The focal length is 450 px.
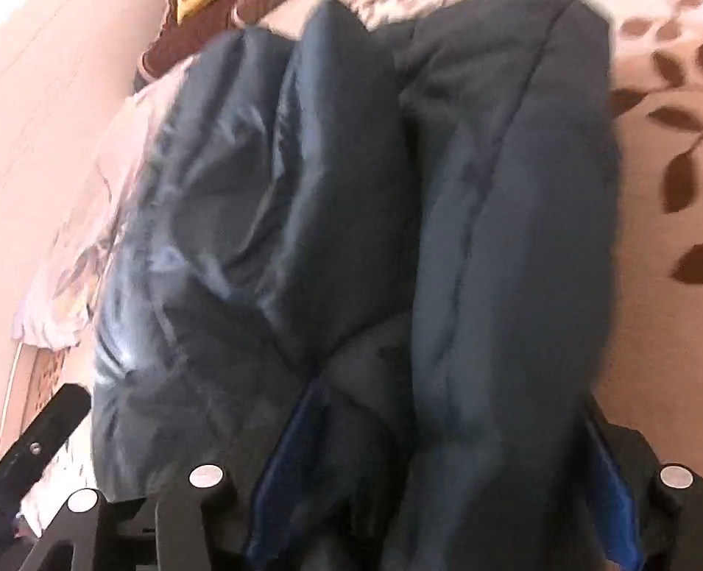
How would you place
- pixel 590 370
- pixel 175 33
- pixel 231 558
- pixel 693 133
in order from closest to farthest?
pixel 231 558 < pixel 590 370 < pixel 693 133 < pixel 175 33

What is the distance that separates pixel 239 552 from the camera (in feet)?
0.219

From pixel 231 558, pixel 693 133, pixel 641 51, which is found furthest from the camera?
pixel 641 51

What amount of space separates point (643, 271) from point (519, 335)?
0.352 ft

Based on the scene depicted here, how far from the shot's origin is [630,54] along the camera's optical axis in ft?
0.662

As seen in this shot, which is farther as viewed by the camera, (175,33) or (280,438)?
(175,33)

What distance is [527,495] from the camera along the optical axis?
8.9cm

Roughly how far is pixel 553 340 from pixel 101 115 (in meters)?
1.331

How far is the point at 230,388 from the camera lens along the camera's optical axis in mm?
132

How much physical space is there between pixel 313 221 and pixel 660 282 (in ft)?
0.452

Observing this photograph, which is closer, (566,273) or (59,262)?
(566,273)

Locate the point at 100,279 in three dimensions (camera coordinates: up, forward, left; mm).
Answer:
(9, 729, 454)

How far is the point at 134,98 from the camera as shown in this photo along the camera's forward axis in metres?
0.961

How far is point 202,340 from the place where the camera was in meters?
0.137

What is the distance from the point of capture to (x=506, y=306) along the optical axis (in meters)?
0.096

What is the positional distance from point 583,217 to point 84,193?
1.030 m

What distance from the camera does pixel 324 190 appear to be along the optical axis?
0.129 meters

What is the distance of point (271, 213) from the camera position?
137mm

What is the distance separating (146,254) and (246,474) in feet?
0.343

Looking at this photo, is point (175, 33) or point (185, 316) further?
point (175, 33)

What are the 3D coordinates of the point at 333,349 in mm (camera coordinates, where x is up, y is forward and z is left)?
(-18, 127, 5)

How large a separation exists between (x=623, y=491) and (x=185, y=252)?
138 millimetres

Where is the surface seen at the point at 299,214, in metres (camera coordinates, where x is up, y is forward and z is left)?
(0.020, 0.129, 0.015)
